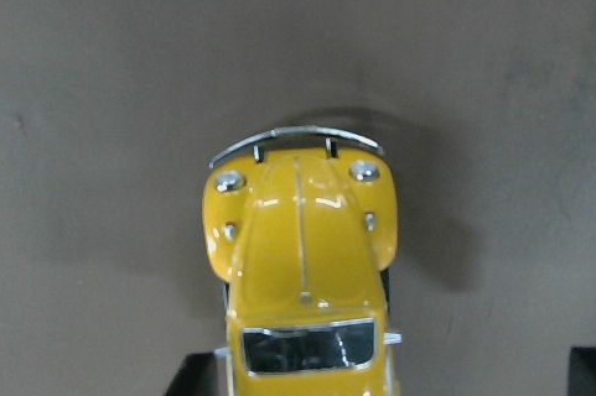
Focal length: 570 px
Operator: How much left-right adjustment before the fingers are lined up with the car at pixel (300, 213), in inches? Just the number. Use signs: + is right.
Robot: -0.9
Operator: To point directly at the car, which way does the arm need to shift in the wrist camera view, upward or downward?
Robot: up
